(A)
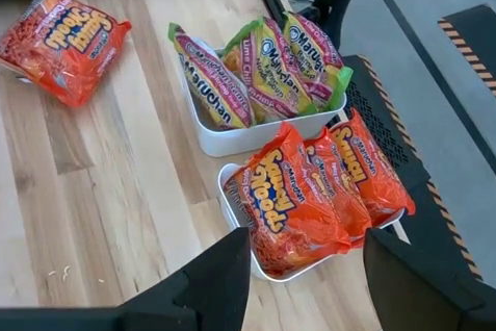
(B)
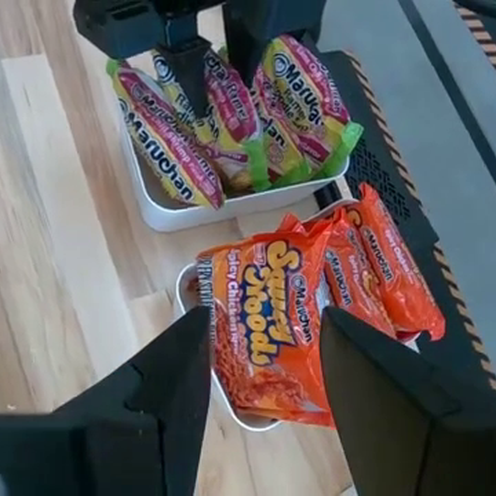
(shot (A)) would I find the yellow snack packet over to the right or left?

right

